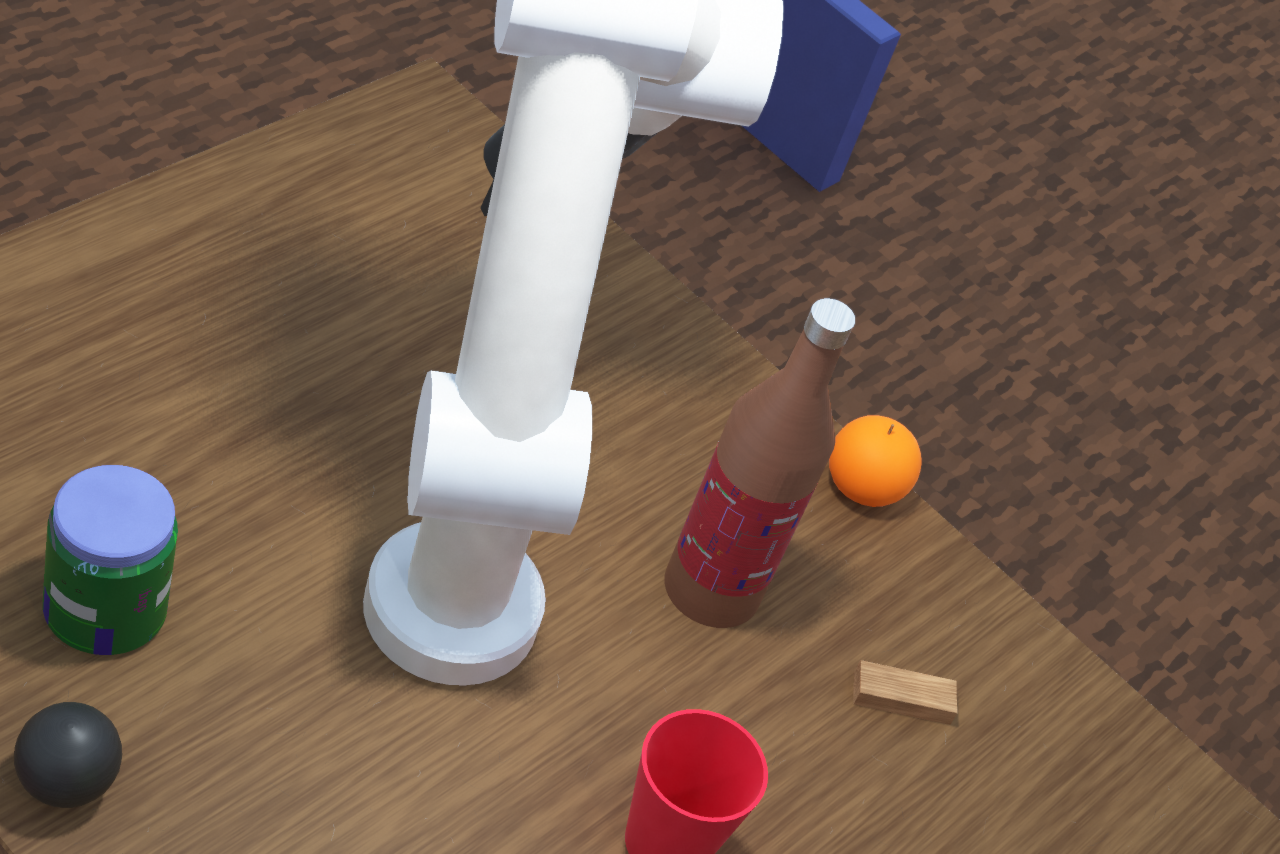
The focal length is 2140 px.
Question: i need the depth for the cup near [695, 781]
Use feet. Roughly is fine.
Answer: 5 ft from the camera.

Question: Give me the depth of the jar near [109, 560]. Use feet. Roughly is fine.
Answer: About 5 ft.

Question: how far is it point [839, 417] to the cup near [695, 781]
Use feet. Roughly is fine.
Answer: I get 6 ft.

